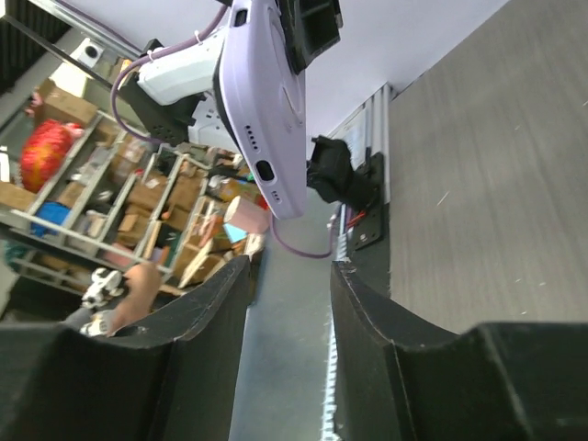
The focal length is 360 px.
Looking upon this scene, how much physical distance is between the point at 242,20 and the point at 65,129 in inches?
172.56

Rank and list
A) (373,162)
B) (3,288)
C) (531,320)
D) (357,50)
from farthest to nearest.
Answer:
(3,288) → (357,50) → (373,162) → (531,320)

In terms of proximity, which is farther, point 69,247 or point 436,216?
point 69,247

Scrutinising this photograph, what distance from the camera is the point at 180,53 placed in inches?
17.36

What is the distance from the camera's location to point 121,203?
3803mm

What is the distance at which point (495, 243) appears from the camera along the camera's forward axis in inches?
15.95

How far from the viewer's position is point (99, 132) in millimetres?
3951

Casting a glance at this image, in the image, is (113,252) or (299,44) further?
(113,252)

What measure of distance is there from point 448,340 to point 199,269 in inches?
133.70

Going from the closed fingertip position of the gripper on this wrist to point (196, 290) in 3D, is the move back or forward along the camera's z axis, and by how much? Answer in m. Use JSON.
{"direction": "back", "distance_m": 0.048}

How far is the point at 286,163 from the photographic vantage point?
0.452 feet

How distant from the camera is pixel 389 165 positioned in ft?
2.150

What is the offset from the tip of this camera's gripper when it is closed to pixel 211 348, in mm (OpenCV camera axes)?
(-16, 11, -69)

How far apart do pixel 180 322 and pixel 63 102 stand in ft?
15.007

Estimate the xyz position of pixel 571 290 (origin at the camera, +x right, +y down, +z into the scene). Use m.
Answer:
(0.249, 0.064, 0.320)

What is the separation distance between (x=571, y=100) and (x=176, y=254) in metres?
3.695

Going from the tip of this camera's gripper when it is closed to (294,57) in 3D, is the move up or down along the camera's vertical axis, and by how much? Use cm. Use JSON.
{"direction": "up", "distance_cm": 10.8}

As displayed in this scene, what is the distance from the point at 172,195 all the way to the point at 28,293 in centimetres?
172.8

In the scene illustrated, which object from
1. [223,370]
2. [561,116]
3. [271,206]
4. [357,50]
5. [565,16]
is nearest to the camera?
[223,370]

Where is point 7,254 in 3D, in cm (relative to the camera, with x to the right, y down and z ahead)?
(-288.5, 34.9, 357.1)

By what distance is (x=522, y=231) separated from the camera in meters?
0.385

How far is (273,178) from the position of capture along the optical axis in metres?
0.138

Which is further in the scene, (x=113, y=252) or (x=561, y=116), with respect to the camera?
(x=113, y=252)

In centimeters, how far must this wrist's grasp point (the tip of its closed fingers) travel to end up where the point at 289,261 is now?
68.1

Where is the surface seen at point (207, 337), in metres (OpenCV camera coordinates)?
(-0.019, 0.025, 0.076)

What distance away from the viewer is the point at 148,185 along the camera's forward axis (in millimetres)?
4006

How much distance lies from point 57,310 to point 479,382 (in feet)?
14.715
